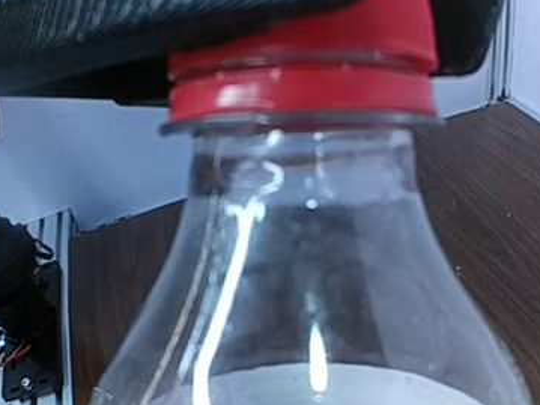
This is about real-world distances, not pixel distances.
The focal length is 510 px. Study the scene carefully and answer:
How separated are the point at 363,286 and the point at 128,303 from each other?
52.6cm

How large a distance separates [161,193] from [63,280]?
8.12 inches

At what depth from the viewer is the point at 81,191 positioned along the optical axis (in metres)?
0.698

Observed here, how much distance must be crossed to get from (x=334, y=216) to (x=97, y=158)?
672 millimetres

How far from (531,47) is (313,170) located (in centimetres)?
79.3

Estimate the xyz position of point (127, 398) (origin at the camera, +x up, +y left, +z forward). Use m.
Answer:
(-0.025, 0.019, 0.061)

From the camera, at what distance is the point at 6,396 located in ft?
1.474

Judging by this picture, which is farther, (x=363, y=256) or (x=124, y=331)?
(x=124, y=331)

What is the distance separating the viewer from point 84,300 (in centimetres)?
56.0

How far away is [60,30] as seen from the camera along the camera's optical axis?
0.137ft

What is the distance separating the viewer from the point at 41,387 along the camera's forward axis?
1.488 ft

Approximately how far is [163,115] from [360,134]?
652mm

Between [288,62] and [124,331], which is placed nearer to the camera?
[288,62]

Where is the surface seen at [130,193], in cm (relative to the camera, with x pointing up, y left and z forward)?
(1.4, 20.2, 72.1)

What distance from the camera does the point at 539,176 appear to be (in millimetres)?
596

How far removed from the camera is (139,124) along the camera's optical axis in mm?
675

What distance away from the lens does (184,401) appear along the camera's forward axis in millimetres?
56

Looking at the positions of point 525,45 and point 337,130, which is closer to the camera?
point 337,130

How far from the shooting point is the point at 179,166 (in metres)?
0.725

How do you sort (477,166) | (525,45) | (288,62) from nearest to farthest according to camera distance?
(288,62), (477,166), (525,45)

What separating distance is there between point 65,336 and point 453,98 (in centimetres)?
66.2

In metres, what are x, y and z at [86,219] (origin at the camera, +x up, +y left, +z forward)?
(-0.023, 0.270, 0.721)

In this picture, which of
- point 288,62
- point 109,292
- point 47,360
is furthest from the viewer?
point 109,292
